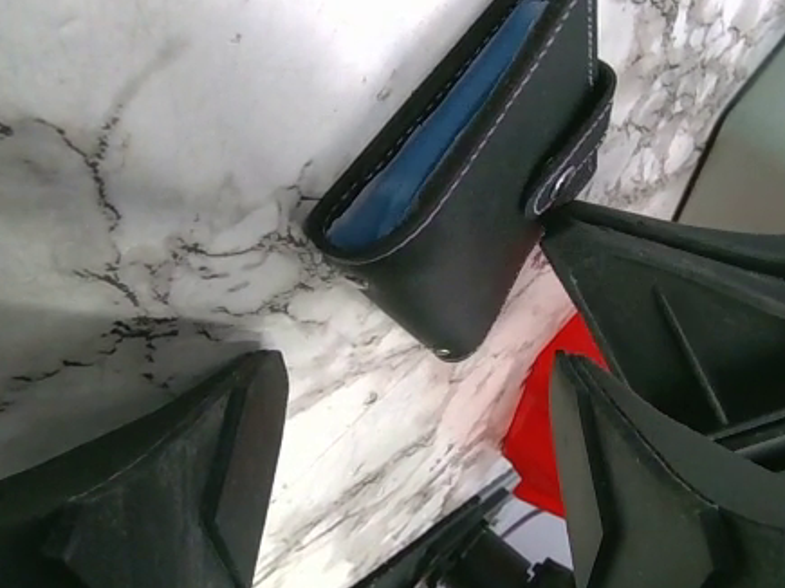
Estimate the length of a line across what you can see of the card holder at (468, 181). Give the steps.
Physical span ≈ 7.6 cm
Opposite edges: (375, 301), (596, 42)
Span in pixels = √((596 − 375)² + (301 − 42)²) = 340 px
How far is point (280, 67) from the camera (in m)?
0.104
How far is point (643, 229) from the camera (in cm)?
21.6
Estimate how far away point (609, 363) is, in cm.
22.3
